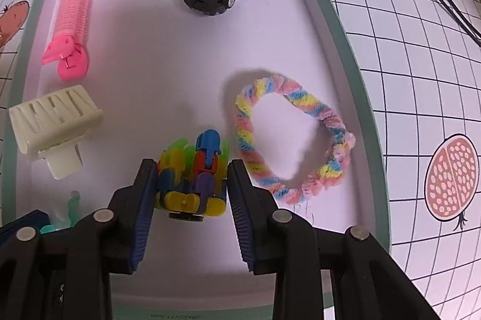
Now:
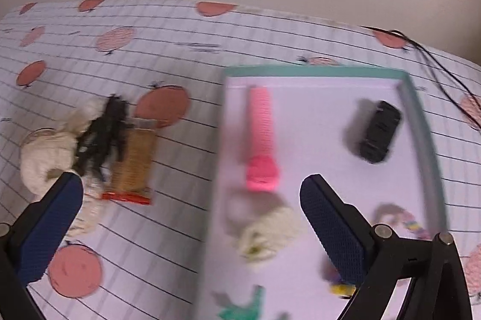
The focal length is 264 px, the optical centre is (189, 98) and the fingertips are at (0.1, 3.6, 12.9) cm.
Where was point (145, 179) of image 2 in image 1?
out of view
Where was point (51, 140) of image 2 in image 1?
out of view
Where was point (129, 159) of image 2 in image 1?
out of view
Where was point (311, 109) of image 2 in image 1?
out of view
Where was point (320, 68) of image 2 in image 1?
out of view
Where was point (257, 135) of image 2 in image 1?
[62, 18]
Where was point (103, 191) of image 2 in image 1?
out of view
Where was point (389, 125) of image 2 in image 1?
out of view
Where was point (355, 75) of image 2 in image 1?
out of view
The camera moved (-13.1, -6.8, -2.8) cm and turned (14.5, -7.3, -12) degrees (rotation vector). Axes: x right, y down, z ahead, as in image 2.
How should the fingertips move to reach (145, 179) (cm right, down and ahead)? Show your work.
In image 1: out of view, so can't triangulate
Depth ~ 24.7 cm
Right of the camera ~ -4.3 cm
Down from the camera ~ 7.9 cm
From the fingertips = (right, down, depth) - fingertips = (-4.3, 7.9, 24.7) - (0.1, 3.6, 12.9) = (-4.4, 4.3, 11.8) cm
Would the fingertips close on that exact spot? no
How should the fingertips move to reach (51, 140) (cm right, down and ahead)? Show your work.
In image 1: out of view, so can't triangulate
Depth ~ 25.2 cm
Right of the camera ~ -14.7 cm
Down from the camera ~ 4.5 cm
From the fingertips = (right, down, depth) - fingertips = (-14.7, 4.5, 25.2) - (0.1, 3.6, 12.9) = (-14.8, 0.9, 12.3) cm
Would the fingertips close on that exact spot? no
